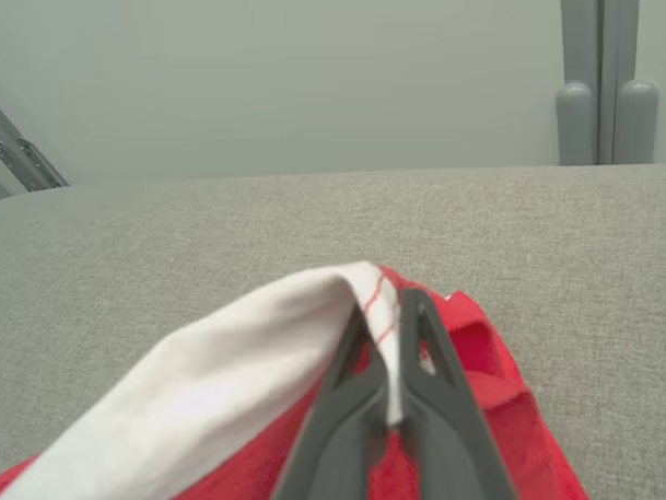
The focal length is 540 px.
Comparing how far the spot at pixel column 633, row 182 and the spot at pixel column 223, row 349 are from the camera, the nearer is the spot at pixel column 223, row 349.
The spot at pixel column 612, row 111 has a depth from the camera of 58.4 centimeters.
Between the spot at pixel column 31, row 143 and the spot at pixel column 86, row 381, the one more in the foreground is the spot at pixel column 86, row 381.
